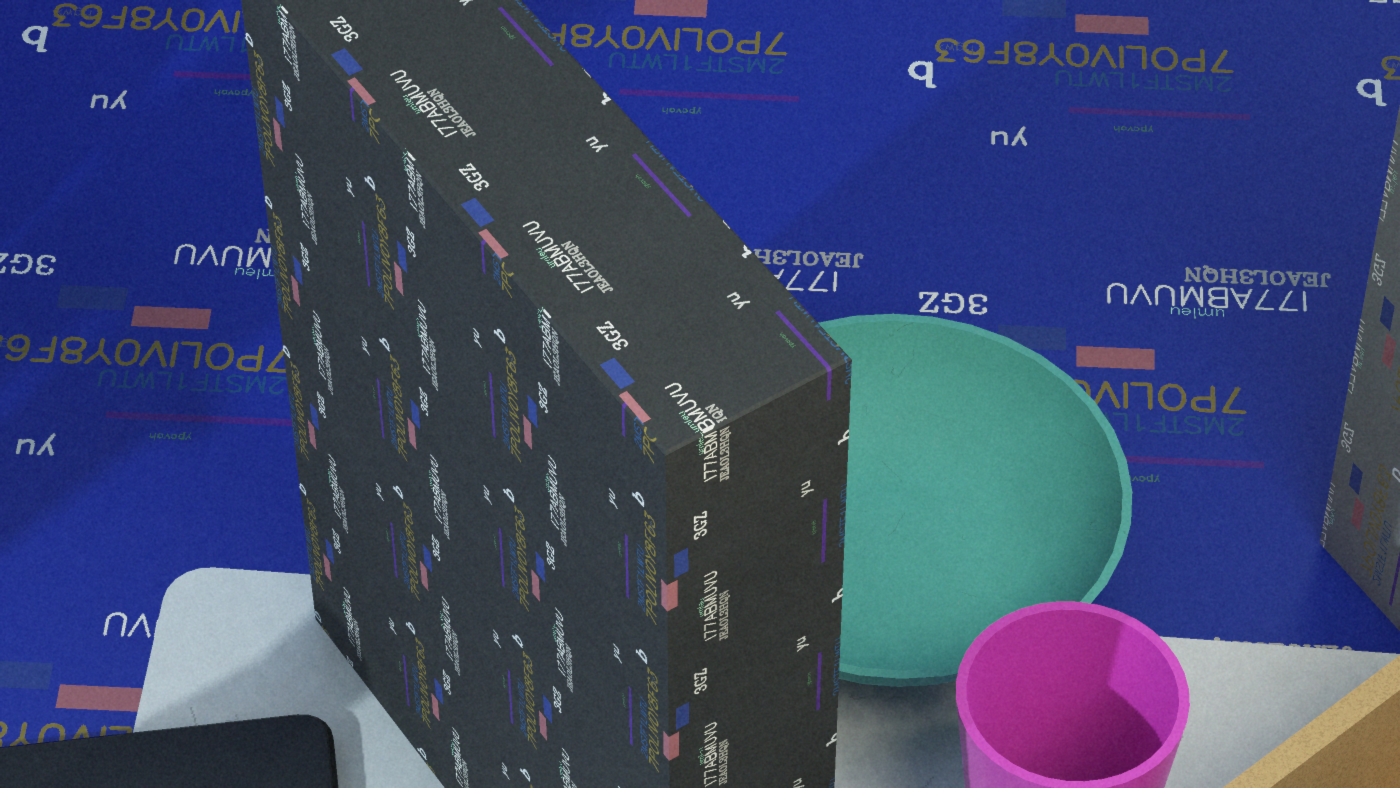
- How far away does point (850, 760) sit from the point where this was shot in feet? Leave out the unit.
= 4.1
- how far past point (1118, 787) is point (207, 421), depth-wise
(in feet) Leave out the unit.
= 0.7
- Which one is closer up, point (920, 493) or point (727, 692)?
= point (727, 692)
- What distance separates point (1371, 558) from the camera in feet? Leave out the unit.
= 4.2
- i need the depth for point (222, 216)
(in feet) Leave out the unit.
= 4.6
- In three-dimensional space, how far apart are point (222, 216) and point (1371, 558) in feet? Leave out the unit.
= 1.3
